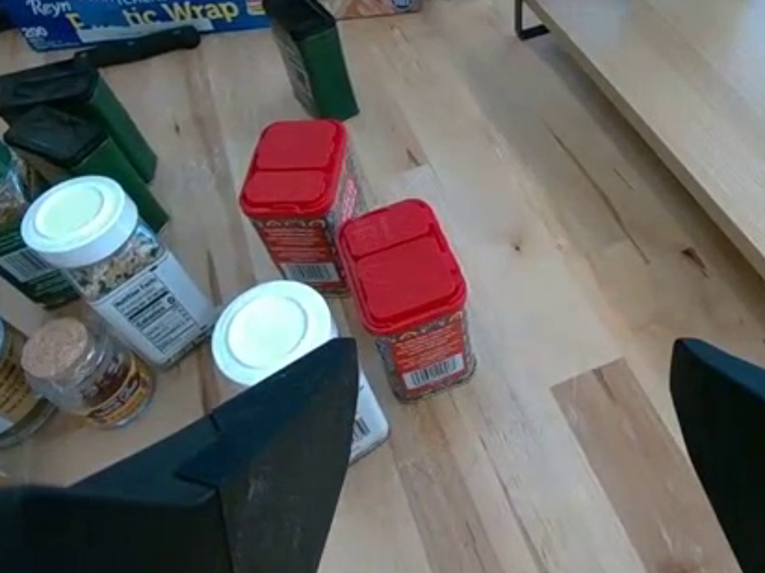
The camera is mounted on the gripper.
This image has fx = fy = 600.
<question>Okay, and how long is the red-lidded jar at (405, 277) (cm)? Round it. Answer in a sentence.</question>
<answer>Measured along its longest side, the red-lidded jar at (405, 277) is about 10cm.</answer>
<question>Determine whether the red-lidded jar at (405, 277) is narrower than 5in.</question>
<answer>Yes.</answer>
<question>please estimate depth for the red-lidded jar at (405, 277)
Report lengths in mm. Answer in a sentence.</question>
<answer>The z-distance from the camera to the red-lidded jar at (405, 277) is 261mm.</answer>
